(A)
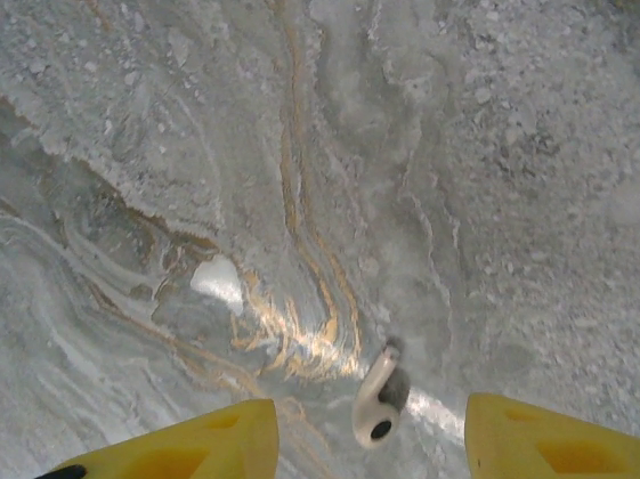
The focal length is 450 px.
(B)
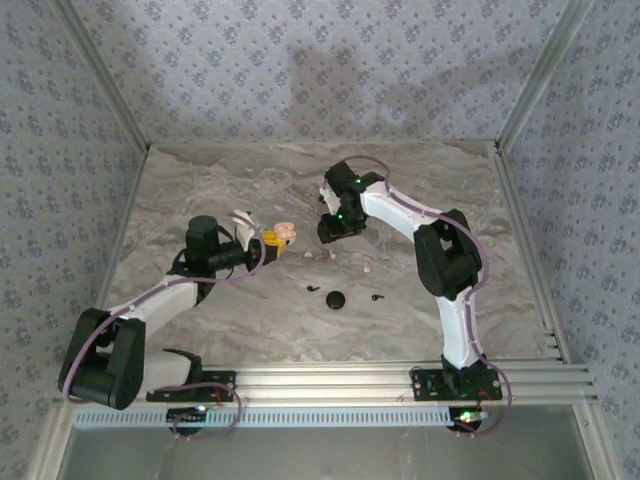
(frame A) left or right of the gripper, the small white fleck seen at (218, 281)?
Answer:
Left.
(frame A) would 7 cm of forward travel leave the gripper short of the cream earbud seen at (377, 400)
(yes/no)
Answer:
No.
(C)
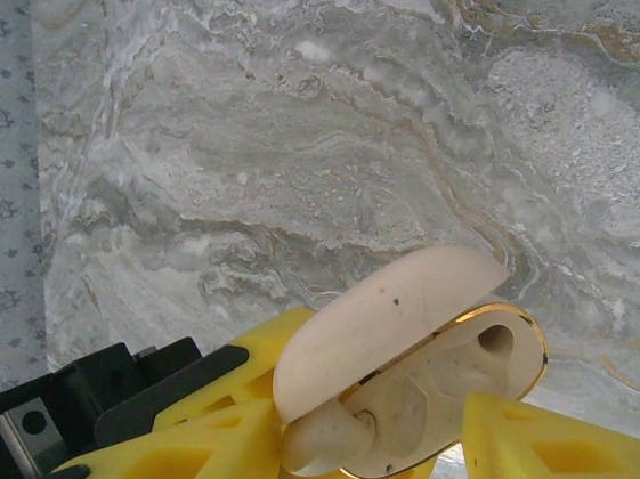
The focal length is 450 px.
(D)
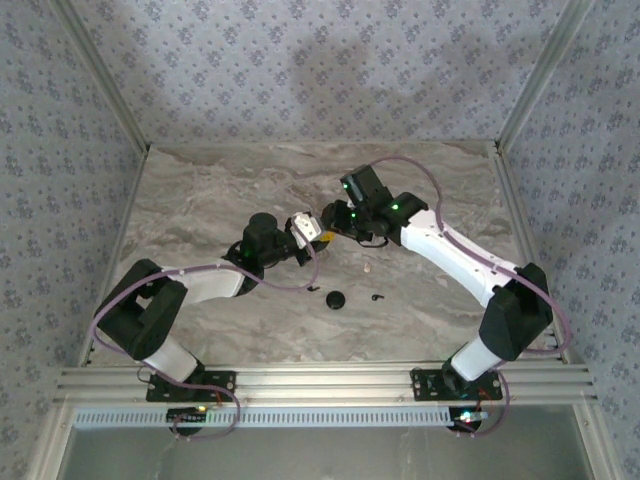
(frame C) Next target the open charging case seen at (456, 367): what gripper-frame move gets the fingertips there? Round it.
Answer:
Right by 2 cm, up by 0 cm, forward by 1 cm.
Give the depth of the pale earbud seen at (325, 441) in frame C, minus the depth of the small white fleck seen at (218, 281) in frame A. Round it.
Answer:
-6 cm.
